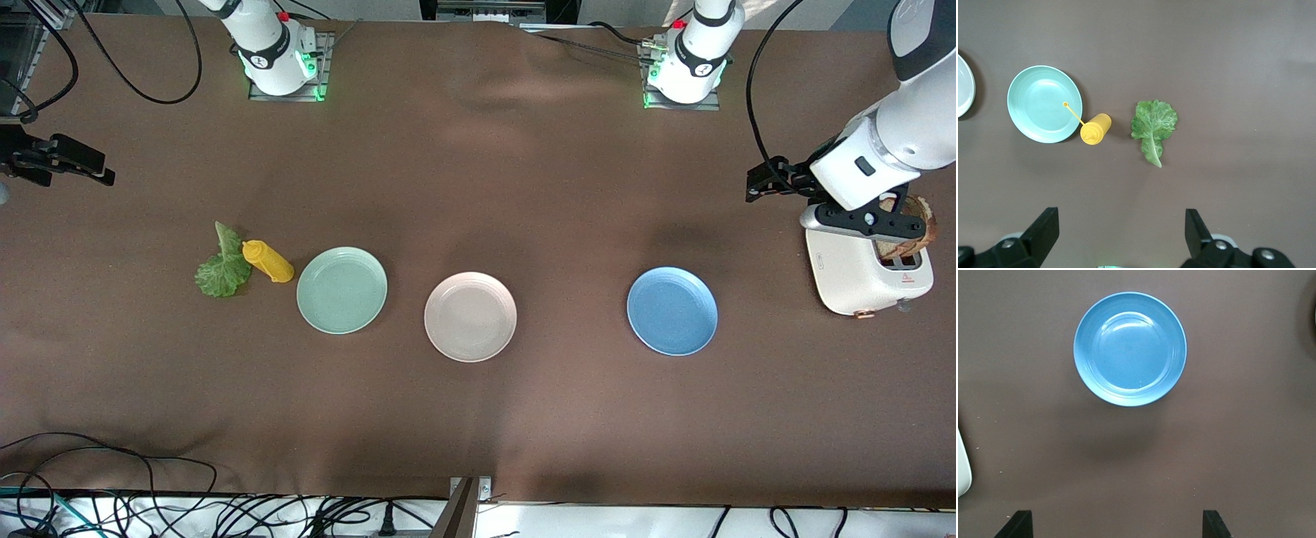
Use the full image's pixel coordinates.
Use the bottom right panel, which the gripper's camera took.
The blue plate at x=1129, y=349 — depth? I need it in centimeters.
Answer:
From where the picture was taken, the blue plate at x=1129, y=349 is about 52.4 centimeters away.
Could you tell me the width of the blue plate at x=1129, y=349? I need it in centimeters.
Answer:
In reality, the blue plate at x=1129, y=349 is 19.9 centimeters wide.
